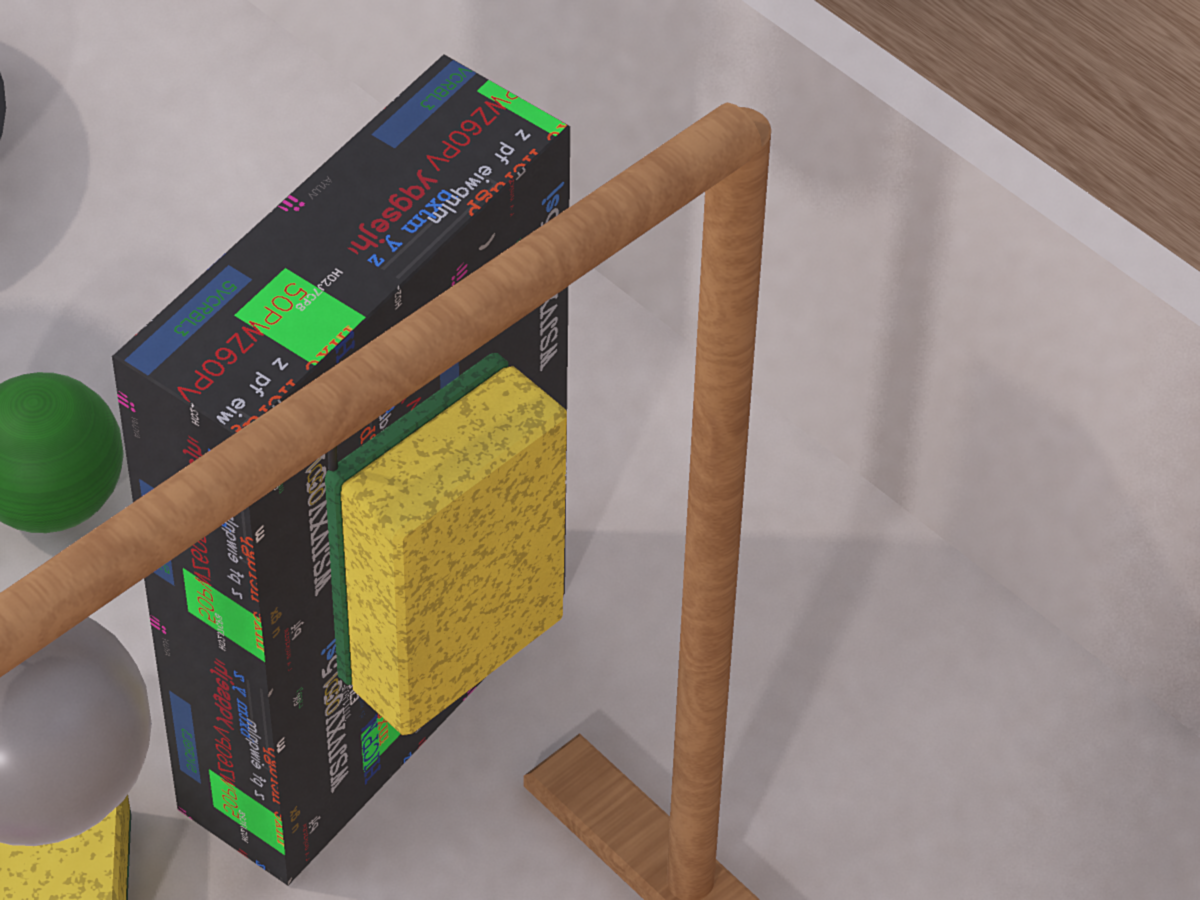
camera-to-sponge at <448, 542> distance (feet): 3
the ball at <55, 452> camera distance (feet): 5
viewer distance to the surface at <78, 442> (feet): 5
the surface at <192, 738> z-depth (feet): 5
